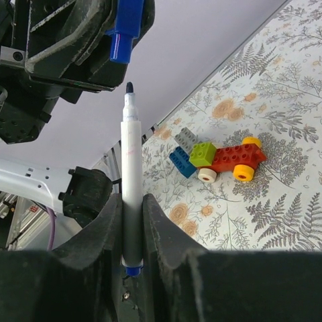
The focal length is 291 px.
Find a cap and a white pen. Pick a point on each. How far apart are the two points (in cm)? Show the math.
Cap: pixel (125, 27), depth ≈ 11.5 cm
White pen: pixel (131, 168), depth ≈ 12.8 cm
Gap across the image ≈ 5.6 cm
Depth gap = 12.8 − 11.5 = 1.3 cm
Distance = √(gap across the image² + depth gap²) = √(5.6² + 1.3²) = 5.7 cm
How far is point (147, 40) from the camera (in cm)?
67.5
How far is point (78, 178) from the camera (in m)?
0.475
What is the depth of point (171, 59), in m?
0.710
